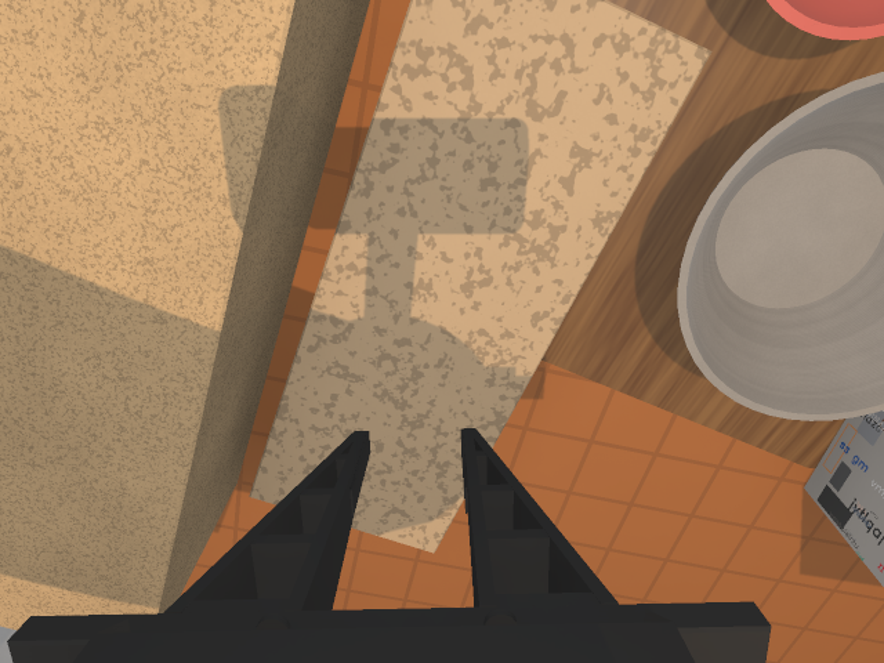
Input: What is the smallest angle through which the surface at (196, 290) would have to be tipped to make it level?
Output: 0°
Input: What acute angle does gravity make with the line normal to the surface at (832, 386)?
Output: 59°
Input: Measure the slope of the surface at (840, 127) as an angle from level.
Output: 55°
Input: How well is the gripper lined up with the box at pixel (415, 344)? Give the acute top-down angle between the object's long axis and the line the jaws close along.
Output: 67°
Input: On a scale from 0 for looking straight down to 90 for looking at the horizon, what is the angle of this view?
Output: 26°
